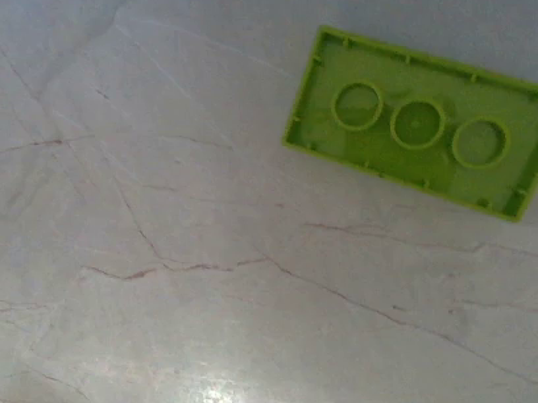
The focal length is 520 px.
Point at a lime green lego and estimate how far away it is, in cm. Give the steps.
Pixel: (458, 132)
Opposite edges: (409, 185), (450, 61)
Apparent size = sqrt((450 - 409)**2 + (185 - 61)**2) = 131 px
Actual size ~ 3.1 cm
Depth = focal length * actual size / apparent size = 520 * 3.1 / 131 = 12.3 cm
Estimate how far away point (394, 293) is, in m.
0.15
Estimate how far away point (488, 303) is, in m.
0.15
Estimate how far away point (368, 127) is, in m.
0.14
